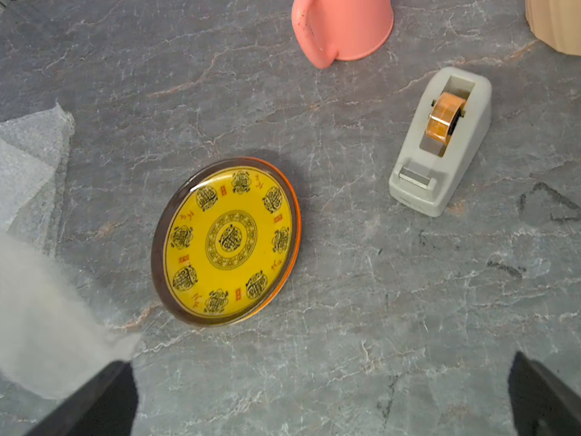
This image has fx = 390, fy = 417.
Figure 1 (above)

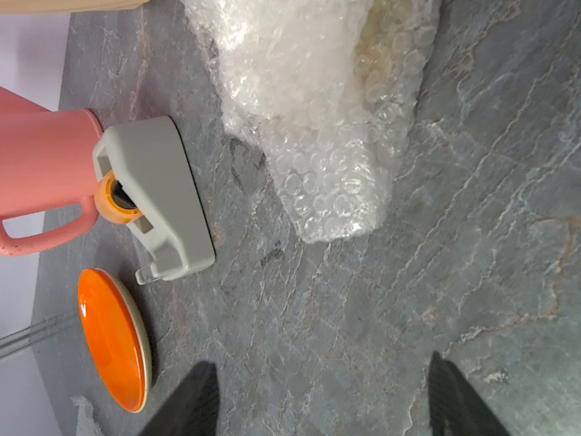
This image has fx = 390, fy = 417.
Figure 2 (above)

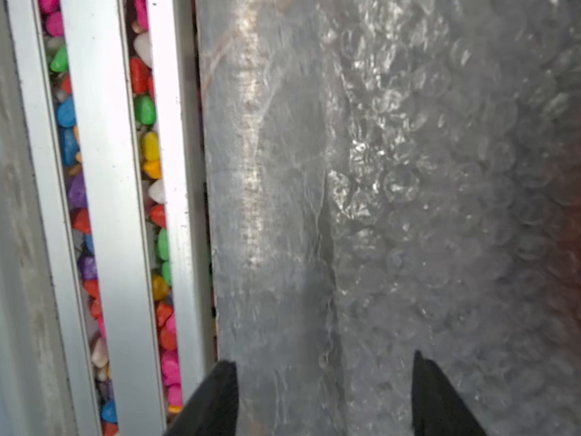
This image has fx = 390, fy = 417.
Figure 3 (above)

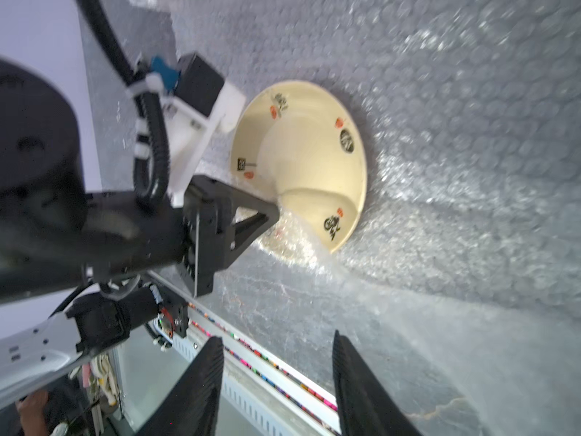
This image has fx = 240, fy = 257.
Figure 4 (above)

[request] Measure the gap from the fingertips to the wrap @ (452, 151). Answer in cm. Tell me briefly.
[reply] About 16.0 cm.
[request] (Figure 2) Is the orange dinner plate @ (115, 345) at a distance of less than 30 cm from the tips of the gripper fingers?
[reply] Nope.
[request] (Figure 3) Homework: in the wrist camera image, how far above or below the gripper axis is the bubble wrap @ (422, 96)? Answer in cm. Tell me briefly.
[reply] You need 5.5 cm up.
